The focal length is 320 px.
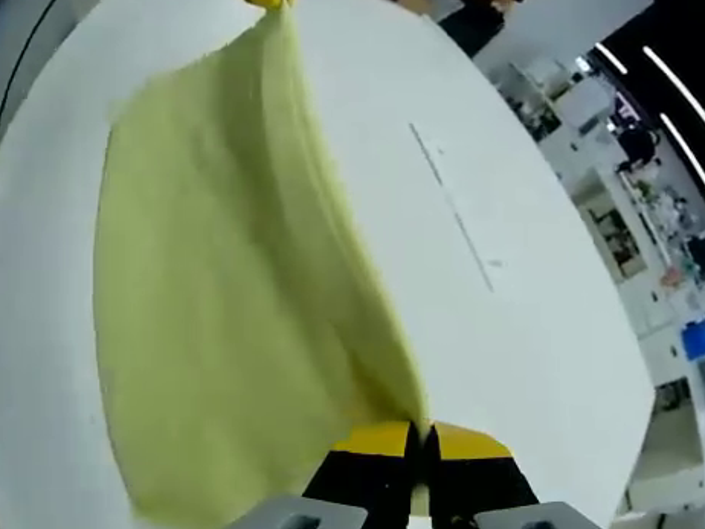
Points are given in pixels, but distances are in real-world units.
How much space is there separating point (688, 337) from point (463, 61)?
7.269 ft

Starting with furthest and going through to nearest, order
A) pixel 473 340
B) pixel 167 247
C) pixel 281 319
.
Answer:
pixel 473 340 > pixel 167 247 > pixel 281 319

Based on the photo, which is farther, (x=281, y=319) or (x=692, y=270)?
(x=692, y=270)

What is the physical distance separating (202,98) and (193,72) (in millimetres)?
42

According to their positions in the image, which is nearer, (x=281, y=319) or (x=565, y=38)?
(x=281, y=319)

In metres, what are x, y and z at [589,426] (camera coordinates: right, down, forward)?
(0.344, 0.249, 0.344)

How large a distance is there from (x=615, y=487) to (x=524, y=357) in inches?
13.41

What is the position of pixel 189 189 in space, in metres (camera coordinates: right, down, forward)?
(-0.107, -0.048, 0.187)

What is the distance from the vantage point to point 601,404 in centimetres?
38.3

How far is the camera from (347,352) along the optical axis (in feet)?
0.444

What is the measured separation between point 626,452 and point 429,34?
132.7 cm

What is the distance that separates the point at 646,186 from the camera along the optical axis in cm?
353.9

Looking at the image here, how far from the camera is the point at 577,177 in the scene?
5.777ft

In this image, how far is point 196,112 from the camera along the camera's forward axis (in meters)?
0.209

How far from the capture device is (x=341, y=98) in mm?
413

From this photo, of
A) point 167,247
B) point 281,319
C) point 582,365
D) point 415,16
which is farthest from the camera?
point 415,16

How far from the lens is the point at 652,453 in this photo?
1.438 metres

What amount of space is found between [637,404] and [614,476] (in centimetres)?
24.8

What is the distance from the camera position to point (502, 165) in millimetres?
589

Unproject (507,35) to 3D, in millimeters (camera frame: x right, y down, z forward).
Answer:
(1147, -1907, 1931)

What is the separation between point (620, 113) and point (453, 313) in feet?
17.842

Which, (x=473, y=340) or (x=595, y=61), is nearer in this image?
(x=473, y=340)

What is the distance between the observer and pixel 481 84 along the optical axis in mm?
872
